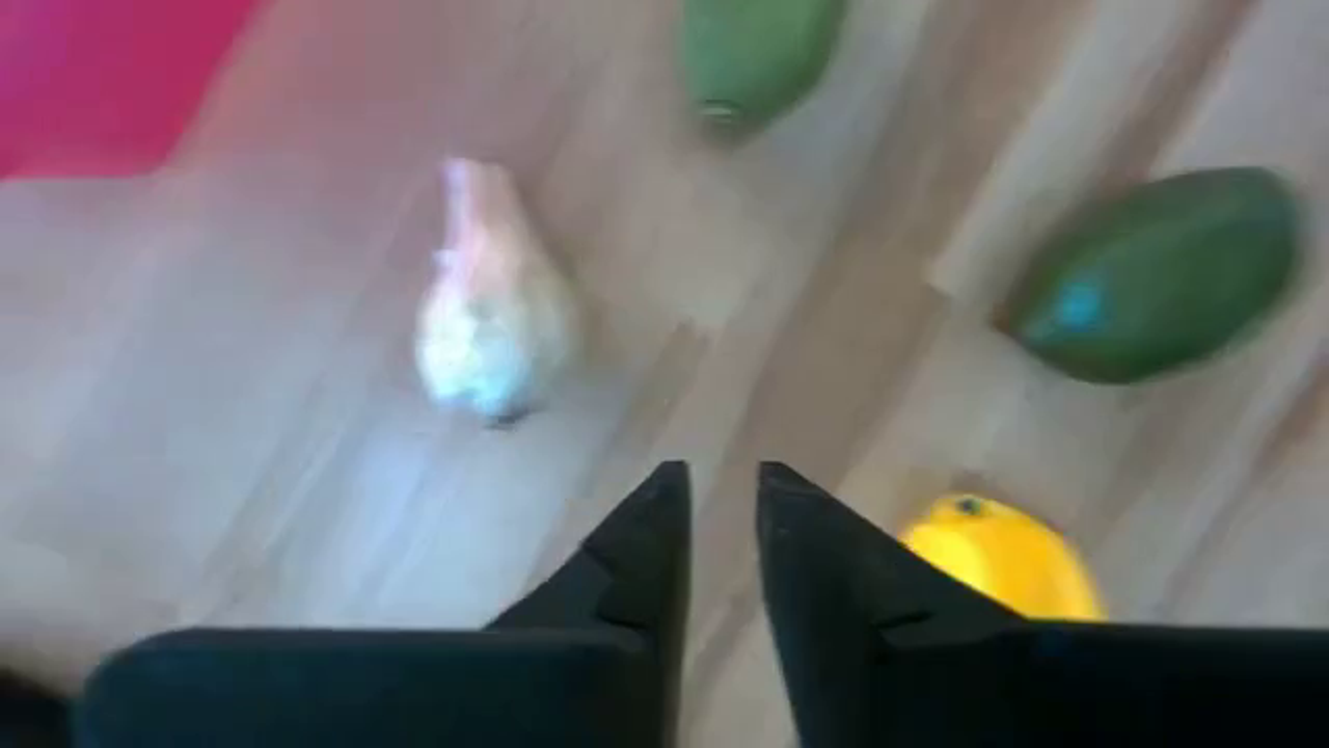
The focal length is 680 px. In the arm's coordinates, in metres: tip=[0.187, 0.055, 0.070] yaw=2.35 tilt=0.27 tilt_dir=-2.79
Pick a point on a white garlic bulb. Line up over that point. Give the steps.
White garlic bulb: pixel (501, 321)
Spot straight below the gripper: (671, 413)
Error right in the picture: about -0.044 m
Error up in the picture: about 0.028 m
Picture right, in the arm's axes = (cos(yaw), sin(yaw)) = (cos(2.35), sin(2.35)) = (-0.703, 0.711)
Picture up, in the arm's axes = (-sin(yaw), cos(yaw)) = (-0.711, -0.703)
Move = error right * picture right + error up * picture up = -0.044 * (-0.703, 0.711) + 0.028 * (-0.711, -0.703) = (0.011, -0.051) m
New position = tip + move = (0.187, 0.055) + (0.011, -0.051) = (0.198, 0.004) m
Distance to move = sqrt(0.011^2 + (-0.051)^2) = 0.052 m
Lined up before moving (within 0.02 m)? 0.052 >= 0.02, so no
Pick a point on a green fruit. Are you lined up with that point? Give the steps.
Green fruit: pixel (1165, 271)
Spot straight below the gripper: (671, 413)
Error right in the picture: about 0.114 m
Error up in the picture: about 0.039 m
Picture right, in the arm's axes = (cos(yaw), sin(yaw)) = (cos(2.35), sin(2.35)) = (-0.703, 0.711)
Picture up, in the arm's axes = (-sin(yaw), cos(yaw)) = (-0.711, -0.703)
Move = error right * picture right + error up * picture up = 0.114 * (-0.703, 0.711) + 0.039 * (-0.711, -0.703) = (-0.108, 0.054) m
New position = tip + move = (0.187, 0.055) + (-0.108, 0.054) = (0.079, 0.109) m
Distance to move = sqrt((-0.108)^2 + 0.054^2) = 0.121 m
Lined up (within 0.02 m)? 0.121 >= 0.02, so no
